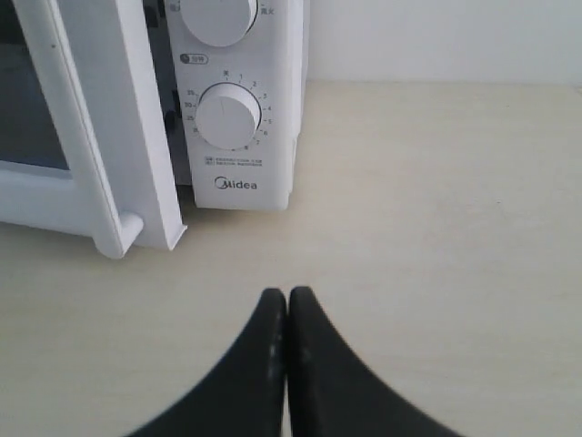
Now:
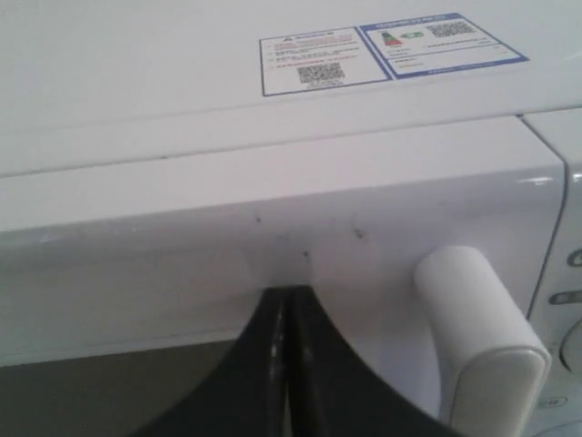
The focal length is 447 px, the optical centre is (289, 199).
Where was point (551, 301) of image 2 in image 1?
out of view
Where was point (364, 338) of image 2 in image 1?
out of view
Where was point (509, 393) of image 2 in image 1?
out of view
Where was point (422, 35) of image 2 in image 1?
out of view
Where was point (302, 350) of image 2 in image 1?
on the gripper
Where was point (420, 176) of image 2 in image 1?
out of view
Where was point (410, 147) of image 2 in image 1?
out of view
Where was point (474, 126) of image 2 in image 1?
out of view
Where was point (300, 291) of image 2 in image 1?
on the gripper
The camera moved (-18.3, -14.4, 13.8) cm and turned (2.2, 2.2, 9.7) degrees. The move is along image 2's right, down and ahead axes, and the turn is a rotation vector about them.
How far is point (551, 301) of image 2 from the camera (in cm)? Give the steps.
In image 1: out of view, so can't triangulate
Depth ≈ 13.2 cm
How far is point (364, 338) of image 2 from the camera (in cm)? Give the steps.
In image 1: out of view, so can't triangulate
Depth ≈ 13.4 cm
